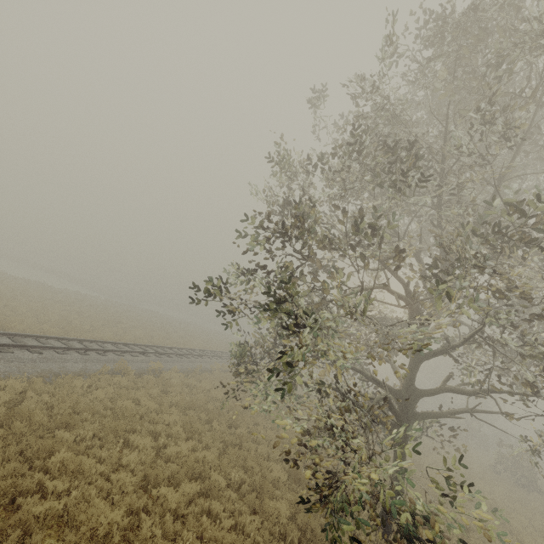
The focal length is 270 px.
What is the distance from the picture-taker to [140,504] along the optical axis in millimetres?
6227

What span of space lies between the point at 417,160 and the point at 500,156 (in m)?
7.32

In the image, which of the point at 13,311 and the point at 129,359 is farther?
the point at 13,311

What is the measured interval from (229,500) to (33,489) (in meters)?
4.64

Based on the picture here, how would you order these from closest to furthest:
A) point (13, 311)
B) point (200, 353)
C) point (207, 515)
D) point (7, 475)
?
1. point (7, 475)
2. point (207, 515)
3. point (13, 311)
4. point (200, 353)

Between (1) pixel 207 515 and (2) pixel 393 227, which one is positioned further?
(1) pixel 207 515

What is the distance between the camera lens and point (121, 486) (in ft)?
21.2

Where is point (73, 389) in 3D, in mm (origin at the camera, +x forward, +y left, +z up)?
(10391, 7582, -4497)

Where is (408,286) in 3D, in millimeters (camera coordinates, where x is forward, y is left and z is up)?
(9125, -4577, -499)

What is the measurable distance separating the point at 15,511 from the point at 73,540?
5.30 ft

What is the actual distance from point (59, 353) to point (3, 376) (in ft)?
10.1

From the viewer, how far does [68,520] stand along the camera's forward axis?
217 inches

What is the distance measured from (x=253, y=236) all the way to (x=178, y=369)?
1490 cm

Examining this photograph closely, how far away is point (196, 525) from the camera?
21.4ft

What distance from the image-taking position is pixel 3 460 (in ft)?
20.0

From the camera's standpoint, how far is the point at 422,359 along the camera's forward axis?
9.53 meters

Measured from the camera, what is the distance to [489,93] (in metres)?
6.44

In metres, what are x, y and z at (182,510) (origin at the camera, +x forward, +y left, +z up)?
(6.32, 2.08, -5.54)

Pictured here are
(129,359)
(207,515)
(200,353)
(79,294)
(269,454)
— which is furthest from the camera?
(79,294)

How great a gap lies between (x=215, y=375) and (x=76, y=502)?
14505 millimetres

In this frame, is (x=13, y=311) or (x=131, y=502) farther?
(x=13, y=311)

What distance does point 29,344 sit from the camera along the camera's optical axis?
11.5 m

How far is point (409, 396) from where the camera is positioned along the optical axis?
31.4 ft
